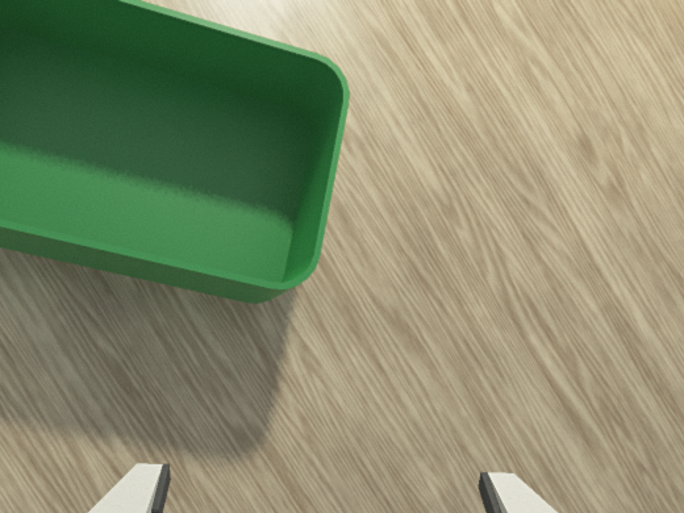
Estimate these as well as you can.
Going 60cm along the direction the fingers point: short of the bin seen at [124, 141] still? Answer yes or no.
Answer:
no
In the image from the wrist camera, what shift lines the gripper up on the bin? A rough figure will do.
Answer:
left: 12cm, up: 0cm
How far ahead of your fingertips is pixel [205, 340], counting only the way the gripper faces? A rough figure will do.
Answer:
28cm
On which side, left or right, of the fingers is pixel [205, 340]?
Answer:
left
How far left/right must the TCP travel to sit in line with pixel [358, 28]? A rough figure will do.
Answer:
right: 4cm
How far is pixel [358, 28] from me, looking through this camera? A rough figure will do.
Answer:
53cm
